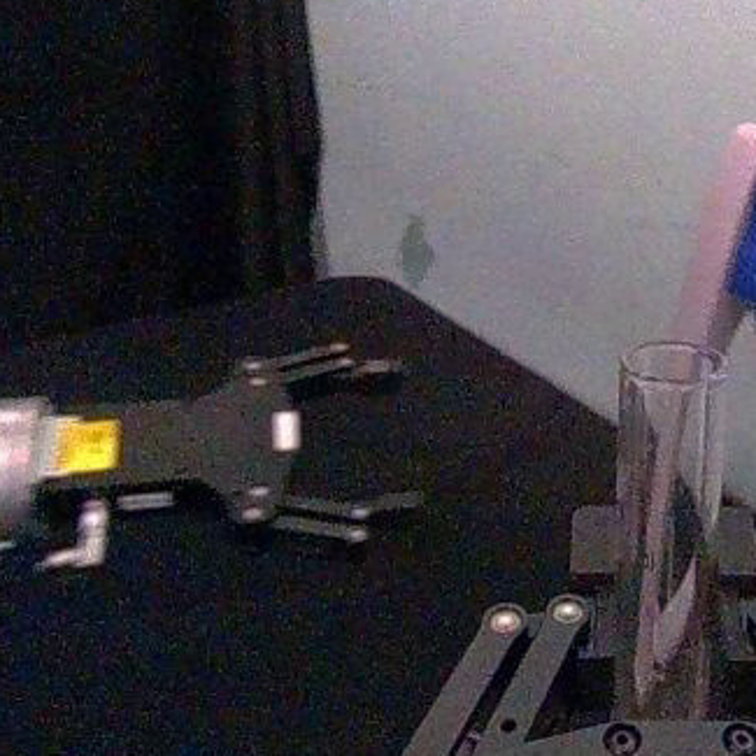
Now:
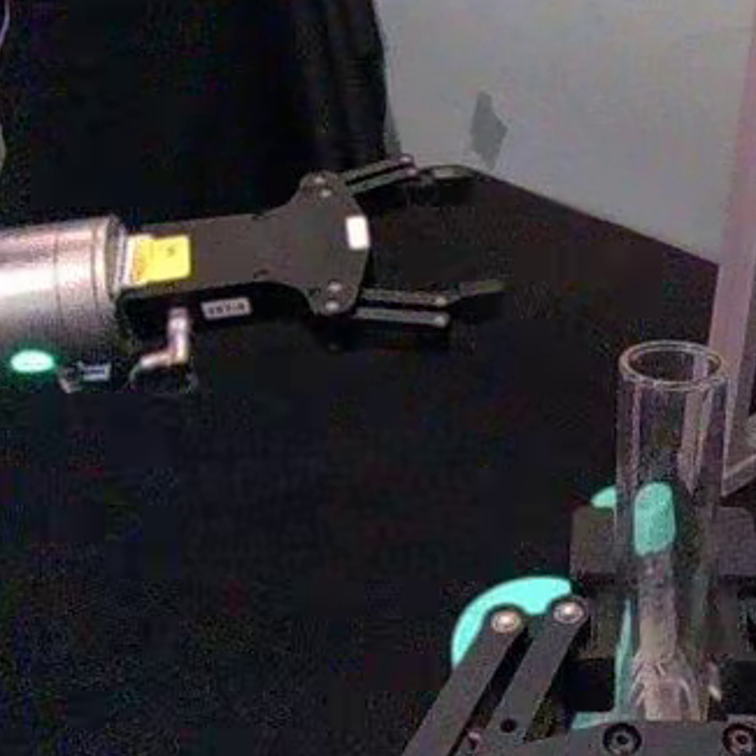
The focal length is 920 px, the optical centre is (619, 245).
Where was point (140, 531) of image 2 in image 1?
[16, 699]
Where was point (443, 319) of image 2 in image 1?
[360, 533]
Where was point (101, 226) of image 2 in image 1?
[30, 410]
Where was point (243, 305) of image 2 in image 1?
[162, 499]
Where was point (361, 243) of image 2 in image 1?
[289, 443]
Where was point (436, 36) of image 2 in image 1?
[378, 153]
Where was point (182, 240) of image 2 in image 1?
[110, 427]
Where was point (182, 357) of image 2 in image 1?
[94, 557]
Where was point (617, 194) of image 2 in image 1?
[538, 343]
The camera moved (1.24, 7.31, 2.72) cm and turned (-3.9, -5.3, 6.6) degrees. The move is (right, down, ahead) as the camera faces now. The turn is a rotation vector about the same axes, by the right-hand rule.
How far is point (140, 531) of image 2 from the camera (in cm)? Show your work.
Match in image 1: (16, 699)
Lens distortion: too large to triangulate
Depth by eye ≈ 42.7 cm
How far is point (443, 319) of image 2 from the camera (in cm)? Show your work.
Match in image 1: (360, 533)
Lens distortion: small
Corrected for the turn = (360, 533) rotated by (3.9, 5.3, -6.6) degrees = (483, 483)
Parallax in y = 483 − 319 = 164 px
Pixels from centre = 483 − 245 = 238 px
Depth = (focal length × move down − pixels from centre × move ahead) / parallax = (920 × 7.31 − 238 × 2.72) / 164 = (6725.2 − 647.36) / 164 = 6077.84 / 164 = 37.1 cm
